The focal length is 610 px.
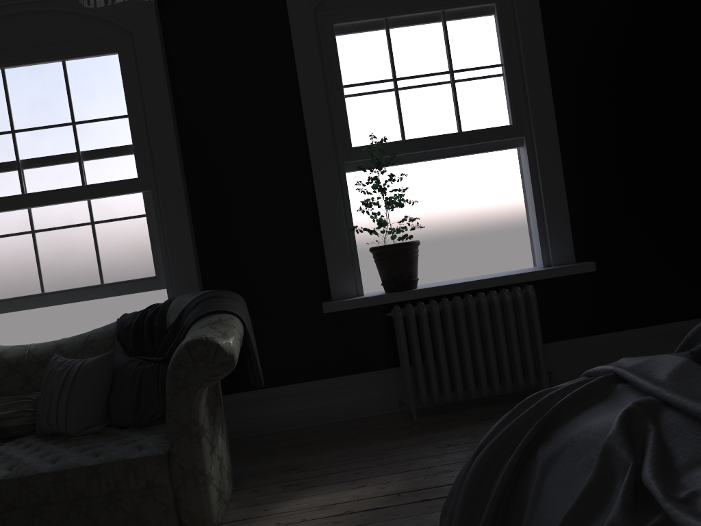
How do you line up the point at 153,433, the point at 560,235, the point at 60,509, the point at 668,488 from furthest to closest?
the point at 560,235, the point at 153,433, the point at 60,509, the point at 668,488

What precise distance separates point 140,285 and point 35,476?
180cm

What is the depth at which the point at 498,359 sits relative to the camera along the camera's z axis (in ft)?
14.4

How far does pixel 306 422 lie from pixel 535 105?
2.91 meters

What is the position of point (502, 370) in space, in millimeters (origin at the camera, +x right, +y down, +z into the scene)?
(1096, 684, 4368)

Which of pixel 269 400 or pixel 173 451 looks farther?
pixel 269 400

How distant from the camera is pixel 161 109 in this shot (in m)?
4.33

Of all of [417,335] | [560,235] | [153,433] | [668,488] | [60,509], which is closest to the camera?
[668,488]

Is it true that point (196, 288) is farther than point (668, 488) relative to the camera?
Yes

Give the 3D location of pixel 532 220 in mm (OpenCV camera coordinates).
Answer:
(1386, -417, 4610)

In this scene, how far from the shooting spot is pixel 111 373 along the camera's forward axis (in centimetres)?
351

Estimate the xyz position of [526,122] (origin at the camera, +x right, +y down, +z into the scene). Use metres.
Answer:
(1.31, -1.14, 4.52)

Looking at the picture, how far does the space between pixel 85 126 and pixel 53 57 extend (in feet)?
1.71

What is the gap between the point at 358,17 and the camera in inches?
174

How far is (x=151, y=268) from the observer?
14.6ft

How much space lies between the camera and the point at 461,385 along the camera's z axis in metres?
4.25

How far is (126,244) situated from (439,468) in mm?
2733

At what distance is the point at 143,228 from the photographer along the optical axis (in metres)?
4.45

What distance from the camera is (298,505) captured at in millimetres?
3088

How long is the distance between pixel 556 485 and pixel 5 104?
441 centimetres

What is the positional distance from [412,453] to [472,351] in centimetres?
111

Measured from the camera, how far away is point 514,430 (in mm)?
2019

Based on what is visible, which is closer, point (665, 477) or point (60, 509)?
point (665, 477)
